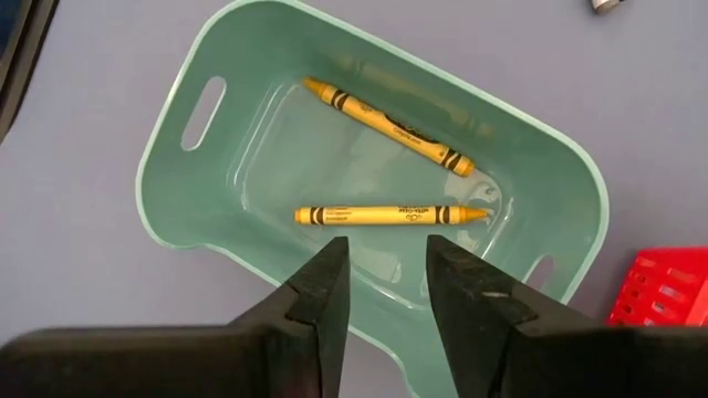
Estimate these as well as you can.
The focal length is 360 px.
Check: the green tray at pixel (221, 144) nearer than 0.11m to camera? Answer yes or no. no
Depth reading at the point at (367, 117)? Roughly 0.175m from the viewpoint.
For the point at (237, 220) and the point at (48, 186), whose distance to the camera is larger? The point at (48, 186) is further.
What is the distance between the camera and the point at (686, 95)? It's roughly 0.161m from the lens.
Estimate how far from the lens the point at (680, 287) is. The camera is 0.129m from the point at (680, 287).
